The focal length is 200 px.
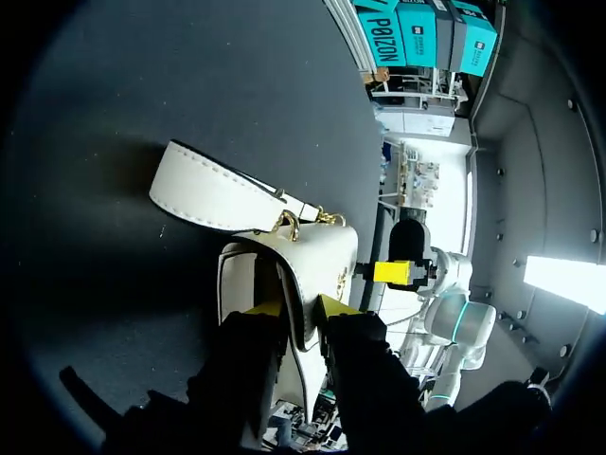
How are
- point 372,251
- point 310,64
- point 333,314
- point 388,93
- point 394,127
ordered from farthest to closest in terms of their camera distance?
1. point 394,127
2. point 388,93
3. point 372,251
4. point 310,64
5. point 333,314

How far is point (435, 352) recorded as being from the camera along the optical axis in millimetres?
3544

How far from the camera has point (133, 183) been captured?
6.6 cm

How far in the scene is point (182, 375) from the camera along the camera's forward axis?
9.0 cm

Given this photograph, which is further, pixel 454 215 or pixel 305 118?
pixel 454 215

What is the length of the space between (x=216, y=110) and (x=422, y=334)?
5.737ft

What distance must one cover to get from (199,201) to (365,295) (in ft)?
3.836

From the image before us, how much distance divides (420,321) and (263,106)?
213.0 centimetres

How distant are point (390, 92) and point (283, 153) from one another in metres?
3.905

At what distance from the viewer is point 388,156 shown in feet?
13.851

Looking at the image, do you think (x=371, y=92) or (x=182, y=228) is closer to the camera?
(x=182, y=228)

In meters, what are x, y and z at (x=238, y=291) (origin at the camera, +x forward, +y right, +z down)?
(0.108, -0.038, 0.038)

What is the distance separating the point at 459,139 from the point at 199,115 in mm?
5604

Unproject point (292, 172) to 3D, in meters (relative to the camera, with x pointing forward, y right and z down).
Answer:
(0.183, -0.010, -0.050)

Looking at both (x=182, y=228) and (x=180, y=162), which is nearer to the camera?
(x=180, y=162)

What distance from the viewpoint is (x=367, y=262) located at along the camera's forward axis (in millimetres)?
670

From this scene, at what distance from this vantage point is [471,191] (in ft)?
12.189

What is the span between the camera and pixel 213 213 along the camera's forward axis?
0.067m

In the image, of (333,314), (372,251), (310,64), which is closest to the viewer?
(333,314)

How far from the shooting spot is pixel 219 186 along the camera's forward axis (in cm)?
6.5

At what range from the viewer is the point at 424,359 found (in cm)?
363.6

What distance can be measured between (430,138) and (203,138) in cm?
523.2

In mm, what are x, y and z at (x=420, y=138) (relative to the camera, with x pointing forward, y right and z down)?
(3866, 2822, -2069)
